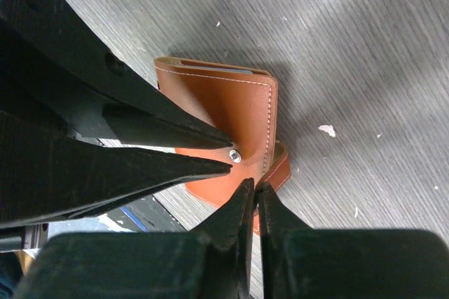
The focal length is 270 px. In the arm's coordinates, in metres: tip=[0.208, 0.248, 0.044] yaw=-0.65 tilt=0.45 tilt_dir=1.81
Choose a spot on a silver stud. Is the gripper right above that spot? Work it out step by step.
Silver stud: pixel (234, 152)
Where the gripper would land: (262, 173)
Gap right in the image: about -0.018 m
Gap up in the image: about 0.009 m
Image right, in the arm's axes = (cos(yaw), sin(yaw)) = (cos(-0.65), sin(-0.65)) = (0.796, -0.605)
Image up, in the arm's axes = (-sin(yaw), cos(yaw)) = (0.605, 0.796)
Move = gap right * image right + gap up * image up = -0.018 * (0.796, -0.605) + 0.009 * (0.605, 0.796) = (-0.009, 0.018) m
Goal = tip + move = (0.208, 0.248) + (-0.009, 0.018) = (0.199, 0.266) m
Length of the move = sqrt((-0.009)^2 + 0.018^2) = 0.02012 m
Lined up (within 0.02 m)? 0.02012 >= 0.02, so no
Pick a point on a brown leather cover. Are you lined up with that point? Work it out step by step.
Brown leather cover: pixel (228, 96)
Where the gripper would land: (262, 173)
Gap right in the image: about -0.019 m
Gap up in the image: about 0.045 m
Image right, in the arm's axes = (cos(yaw), sin(yaw)) = (cos(-0.65), sin(-0.65)) = (0.796, -0.605)
Image up, in the arm's axes = (-sin(yaw), cos(yaw)) = (0.605, 0.796)
Move = gap right * image right + gap up * image up = -0.019 * (0.796, -0.605) + 0.045 * (0.605, 0.796) = (0.012, 0.047) m
Goal = tip + move = (0.208, 0.248) + (0.012, 0.047) = (0.220, 0.295) m
Length of the move = sqrt(0.012^2 + 0.047^2) = 0.049 m
Lined up (within 0.02 m)? 0.049 >= 0.02, so no
